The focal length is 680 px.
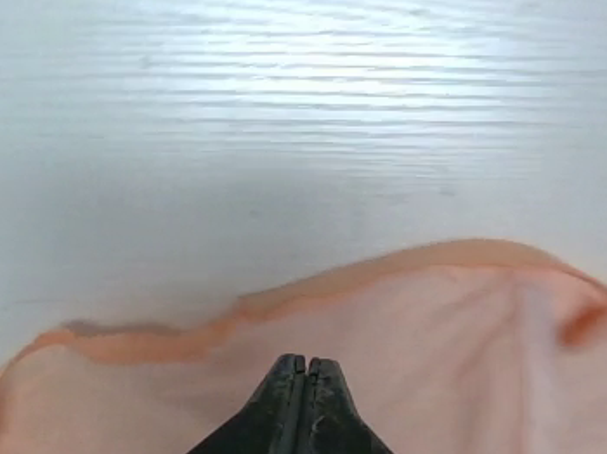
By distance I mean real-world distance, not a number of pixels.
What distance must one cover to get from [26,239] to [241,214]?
0.233 feet

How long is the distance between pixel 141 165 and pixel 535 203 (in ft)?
0.437

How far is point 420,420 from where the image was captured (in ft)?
0.780

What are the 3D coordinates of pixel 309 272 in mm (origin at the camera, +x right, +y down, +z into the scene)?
(2, 16, 234)

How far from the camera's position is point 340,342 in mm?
237

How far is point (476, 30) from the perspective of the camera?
0.737 feet

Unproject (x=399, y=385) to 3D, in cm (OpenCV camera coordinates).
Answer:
(3.5, 5.7, 23.9)

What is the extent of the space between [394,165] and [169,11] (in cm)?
8.6

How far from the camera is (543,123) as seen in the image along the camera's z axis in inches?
9.06

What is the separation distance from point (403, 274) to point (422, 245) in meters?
0.012

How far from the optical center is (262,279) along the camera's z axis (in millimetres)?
233

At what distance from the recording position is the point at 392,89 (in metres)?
0.226

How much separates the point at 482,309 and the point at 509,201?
39 mm

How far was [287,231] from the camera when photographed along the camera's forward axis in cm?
23.1

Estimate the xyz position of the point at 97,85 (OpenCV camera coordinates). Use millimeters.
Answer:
(-64, -44, 222)

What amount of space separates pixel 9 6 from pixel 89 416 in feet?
0.441

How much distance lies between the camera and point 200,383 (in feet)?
0.774

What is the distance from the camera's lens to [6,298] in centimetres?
23.0
